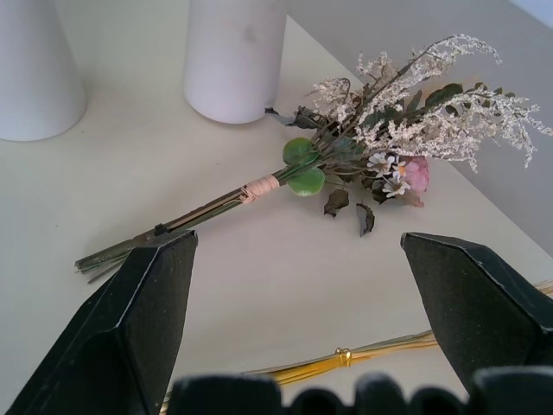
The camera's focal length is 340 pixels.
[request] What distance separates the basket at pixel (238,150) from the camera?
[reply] I can't spot any basket.
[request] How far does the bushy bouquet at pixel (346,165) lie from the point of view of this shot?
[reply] 25.9 cm
